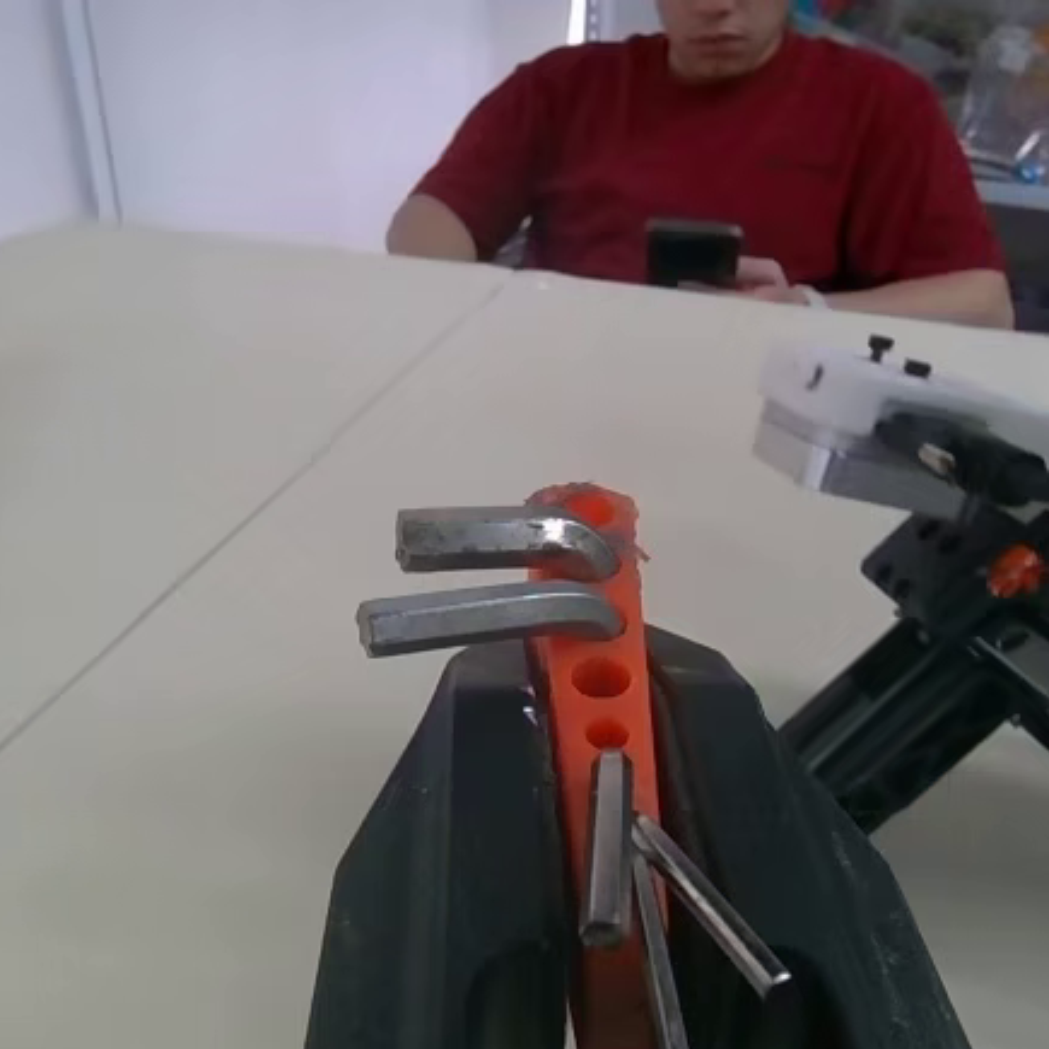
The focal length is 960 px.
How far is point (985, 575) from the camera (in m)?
0.192
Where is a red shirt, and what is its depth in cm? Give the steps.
Pixel: (830, 155)
Edges: (449, 145), (967, 170)
Span in pixels = sqrt((967 - 449)^2 + (170 - 145)^2) = 519 px
Actual span: about 50.7 cm
Distance from the camera = focal length * actual span / span in pixels = 960 * 50.7 / 519 = 93.8 cm
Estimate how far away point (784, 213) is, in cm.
89.7
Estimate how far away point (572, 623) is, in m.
0.077
